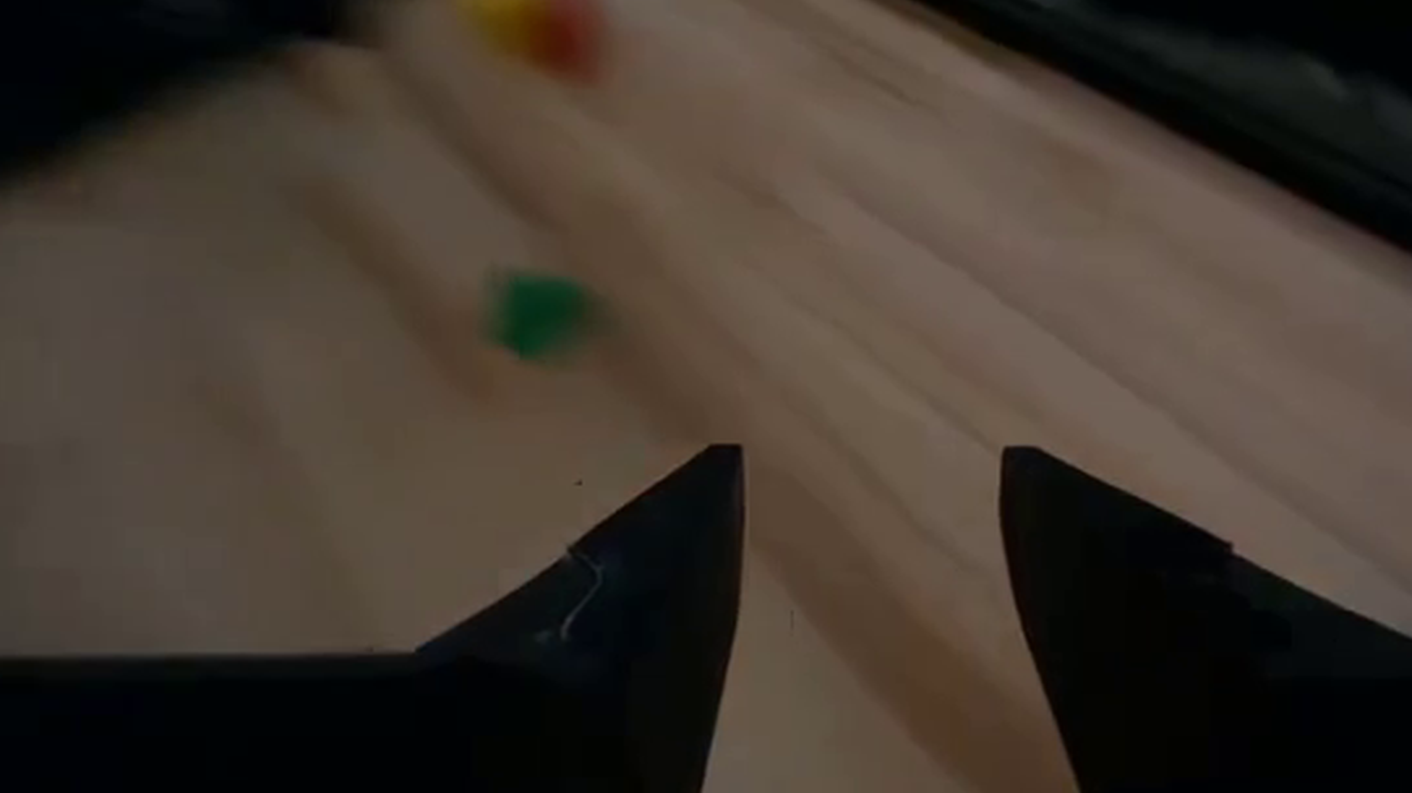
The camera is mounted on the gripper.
What distance separates the green cube from the camera? In centimetres, please. Format: JSON
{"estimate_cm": 36.5}
check: width of the green cube < 2 cm? Format: JSON
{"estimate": false}
